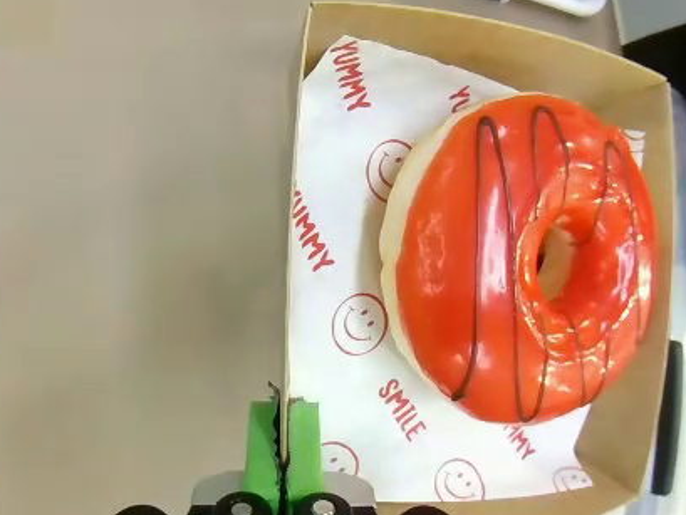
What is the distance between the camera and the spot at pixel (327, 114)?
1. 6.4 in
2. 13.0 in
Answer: 1
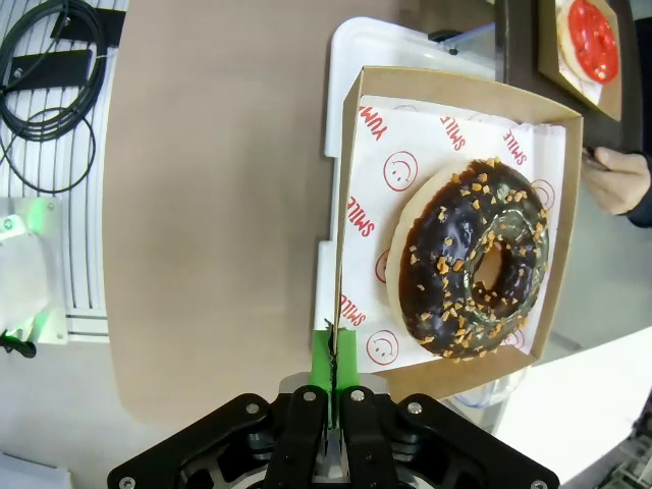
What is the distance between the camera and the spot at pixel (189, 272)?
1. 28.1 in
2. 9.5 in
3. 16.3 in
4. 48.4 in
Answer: 3
